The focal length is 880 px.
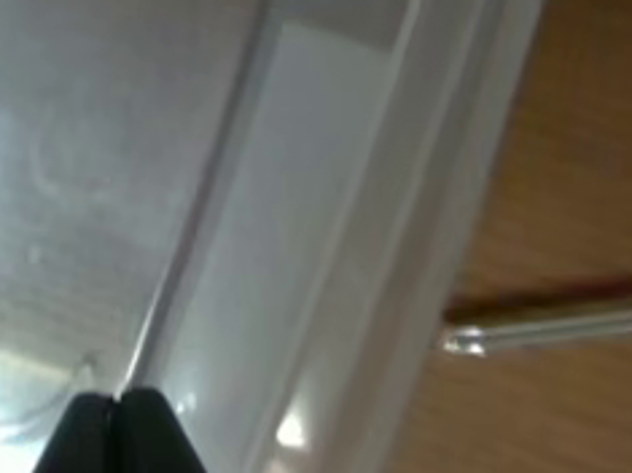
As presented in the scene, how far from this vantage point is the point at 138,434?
0.08 m

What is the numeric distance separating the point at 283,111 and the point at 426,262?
44mm

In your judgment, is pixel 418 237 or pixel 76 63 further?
pixel 418 237

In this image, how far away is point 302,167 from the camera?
18.4cm

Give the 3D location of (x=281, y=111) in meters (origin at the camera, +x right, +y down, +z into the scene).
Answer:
(-0.007, -0.026, 0.181)

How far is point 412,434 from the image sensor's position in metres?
0.20

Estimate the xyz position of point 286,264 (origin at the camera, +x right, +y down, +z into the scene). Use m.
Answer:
(-0.007, 0.006, 0.189)

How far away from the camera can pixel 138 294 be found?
186 millimetres

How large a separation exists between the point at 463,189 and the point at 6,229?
95 mm

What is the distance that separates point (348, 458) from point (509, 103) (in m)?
0.08

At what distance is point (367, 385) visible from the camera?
19.9cm

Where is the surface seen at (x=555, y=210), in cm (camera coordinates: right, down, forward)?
(4.7, -0.6, 19.5)

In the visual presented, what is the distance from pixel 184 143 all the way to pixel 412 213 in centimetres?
4.9

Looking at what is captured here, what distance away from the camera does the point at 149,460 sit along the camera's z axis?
7.6 cm

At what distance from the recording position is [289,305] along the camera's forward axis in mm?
192

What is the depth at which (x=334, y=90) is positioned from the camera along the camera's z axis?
0.595 ft

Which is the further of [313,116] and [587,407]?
[587,407]

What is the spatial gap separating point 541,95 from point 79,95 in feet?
0.31

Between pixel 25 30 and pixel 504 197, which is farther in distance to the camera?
pixel 504 197

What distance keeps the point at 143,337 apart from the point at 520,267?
8.0 centimetres

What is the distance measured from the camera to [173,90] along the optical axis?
0.18m
